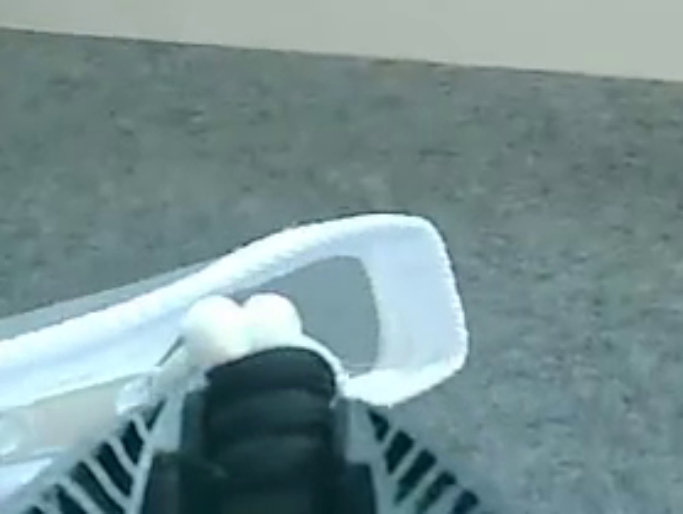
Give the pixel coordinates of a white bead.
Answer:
[222,335]

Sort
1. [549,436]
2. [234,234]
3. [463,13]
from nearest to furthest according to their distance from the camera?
[549,436] < [234,234] < [463,13]

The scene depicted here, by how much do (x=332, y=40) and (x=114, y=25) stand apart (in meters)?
0.103

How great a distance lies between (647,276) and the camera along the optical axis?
36.0cm

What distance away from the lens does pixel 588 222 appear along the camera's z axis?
384mm

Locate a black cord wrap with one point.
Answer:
[261, 480]

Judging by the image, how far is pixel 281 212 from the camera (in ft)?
1.323

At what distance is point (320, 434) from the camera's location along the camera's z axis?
0.127 meters

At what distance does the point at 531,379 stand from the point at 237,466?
0.713 ft

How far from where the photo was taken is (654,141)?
1.375 feet

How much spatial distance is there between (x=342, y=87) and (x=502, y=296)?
0.148 m

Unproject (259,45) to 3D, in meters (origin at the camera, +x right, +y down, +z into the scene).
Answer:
(-0.037, -0.095, 0.492)

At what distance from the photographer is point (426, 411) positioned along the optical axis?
32.3cm

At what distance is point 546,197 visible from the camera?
39.8 centimetres

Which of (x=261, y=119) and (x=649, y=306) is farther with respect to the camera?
(x=261, y=119)

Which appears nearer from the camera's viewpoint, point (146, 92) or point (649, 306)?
point (649, 306)

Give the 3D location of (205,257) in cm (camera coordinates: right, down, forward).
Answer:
(-4.8, 0.0, 38.6)

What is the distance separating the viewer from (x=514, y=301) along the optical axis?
35.6 cm

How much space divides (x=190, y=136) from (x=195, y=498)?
1.117 ft
